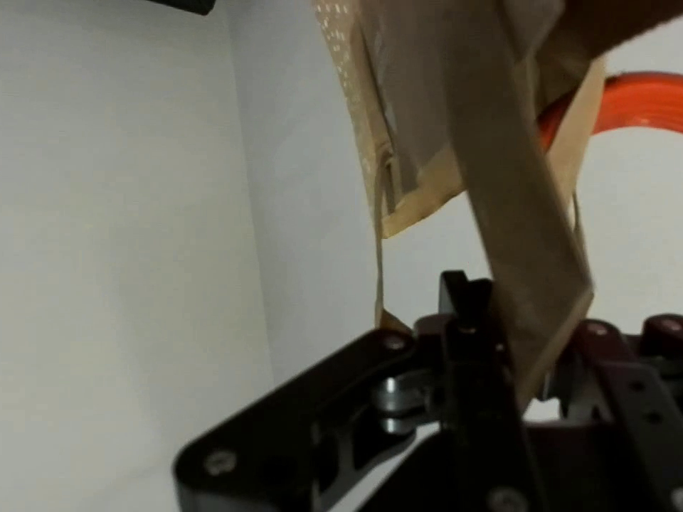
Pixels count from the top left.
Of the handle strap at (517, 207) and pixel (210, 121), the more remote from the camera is pixel (210, 121).
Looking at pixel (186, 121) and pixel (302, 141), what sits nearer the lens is pixel (302, 141).
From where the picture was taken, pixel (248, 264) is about 131cm away.
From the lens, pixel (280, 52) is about 117cm away.
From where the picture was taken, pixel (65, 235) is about 114cm away.
